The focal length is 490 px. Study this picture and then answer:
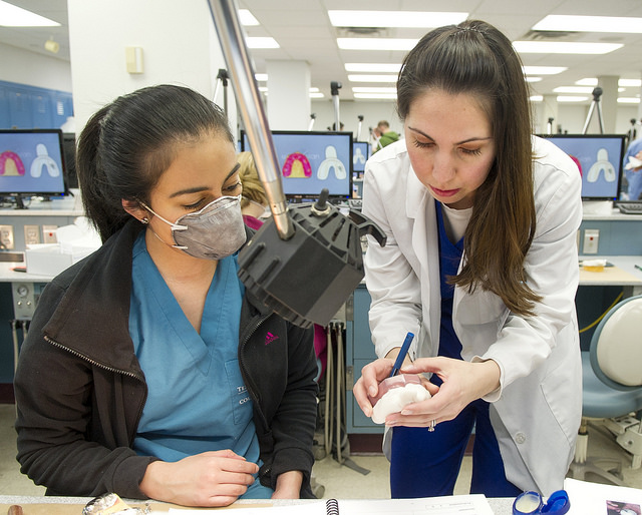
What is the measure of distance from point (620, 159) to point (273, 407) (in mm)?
2683

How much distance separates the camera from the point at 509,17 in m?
5.73

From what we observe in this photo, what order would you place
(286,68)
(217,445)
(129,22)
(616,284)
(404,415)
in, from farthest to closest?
(286,68), (129,22), (616,284), (217,445), (404,415)

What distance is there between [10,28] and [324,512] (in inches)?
329

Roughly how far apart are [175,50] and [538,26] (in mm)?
4965

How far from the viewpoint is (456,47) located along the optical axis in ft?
2.66

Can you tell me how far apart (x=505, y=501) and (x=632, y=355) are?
1100mm

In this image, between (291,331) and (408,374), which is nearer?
(408,374)

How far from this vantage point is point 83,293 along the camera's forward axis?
87 centimetres

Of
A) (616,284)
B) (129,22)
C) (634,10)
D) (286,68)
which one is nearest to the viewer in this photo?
(616,284)

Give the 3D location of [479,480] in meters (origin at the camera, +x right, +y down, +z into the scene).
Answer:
(0.37, 0.52, 1.16)

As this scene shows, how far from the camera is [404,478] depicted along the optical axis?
119cm

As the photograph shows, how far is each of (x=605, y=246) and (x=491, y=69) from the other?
2318mm

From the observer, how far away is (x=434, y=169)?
83 cm

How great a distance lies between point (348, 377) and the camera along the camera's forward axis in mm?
2189

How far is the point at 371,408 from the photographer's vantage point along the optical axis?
2.62 feet

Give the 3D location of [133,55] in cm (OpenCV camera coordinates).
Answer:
(-116, -125, 305)

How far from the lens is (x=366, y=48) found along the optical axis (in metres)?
7.55

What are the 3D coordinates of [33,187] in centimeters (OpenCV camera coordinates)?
(-175, -42, 300)

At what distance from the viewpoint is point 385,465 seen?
2.25 m

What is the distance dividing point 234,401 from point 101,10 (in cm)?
299

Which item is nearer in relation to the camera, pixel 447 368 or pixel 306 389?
pixel 447 368

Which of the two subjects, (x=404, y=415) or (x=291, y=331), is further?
(x=291, y=331)
